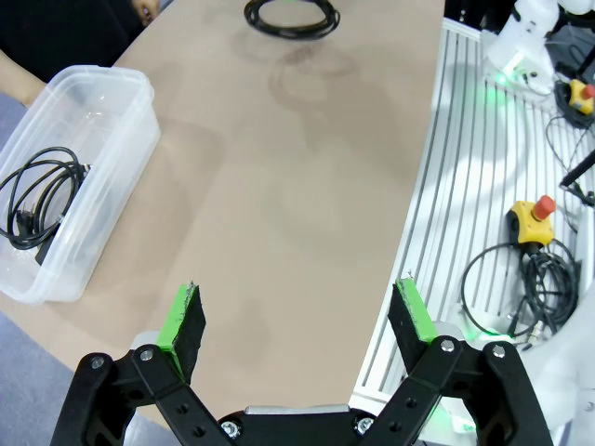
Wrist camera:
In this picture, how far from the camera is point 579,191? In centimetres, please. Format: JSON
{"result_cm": 61.1}
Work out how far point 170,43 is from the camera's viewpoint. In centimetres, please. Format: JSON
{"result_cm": 55.8}
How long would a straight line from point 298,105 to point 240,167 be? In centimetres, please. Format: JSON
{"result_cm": 13.8}
